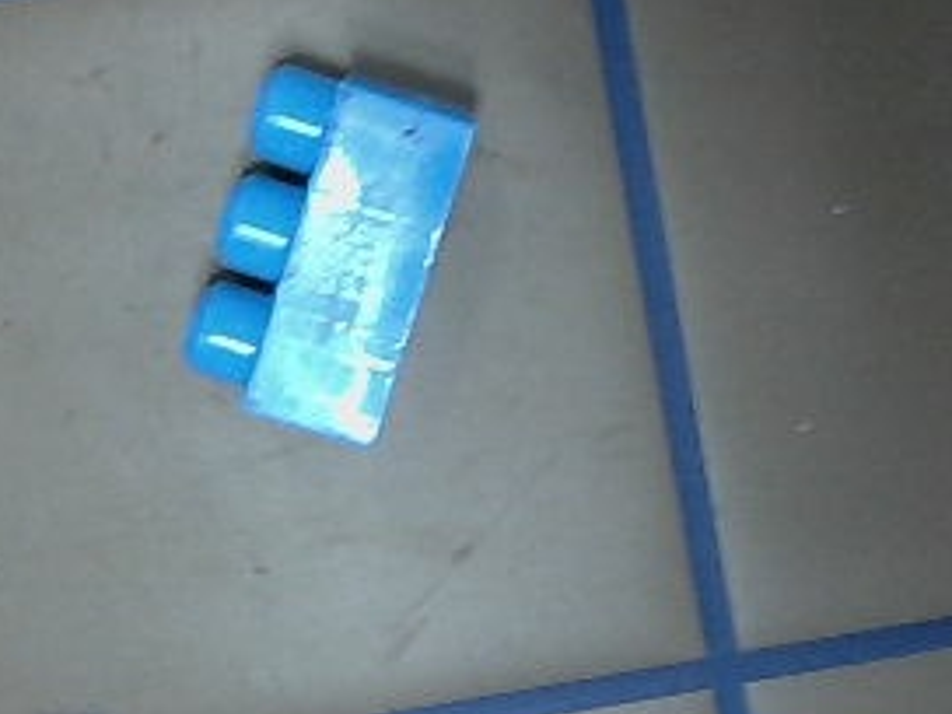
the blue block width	2.2 inches.
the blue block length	3.7 inches.
